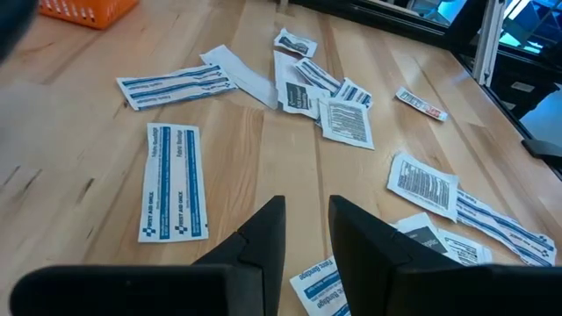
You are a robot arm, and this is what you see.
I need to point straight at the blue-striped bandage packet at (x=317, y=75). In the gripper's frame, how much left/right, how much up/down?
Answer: right 2.5 cm / up 3.7 cm
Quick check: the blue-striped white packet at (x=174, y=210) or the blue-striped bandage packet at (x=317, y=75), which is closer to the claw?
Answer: blue-striped white packet
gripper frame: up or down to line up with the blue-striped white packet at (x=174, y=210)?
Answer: down
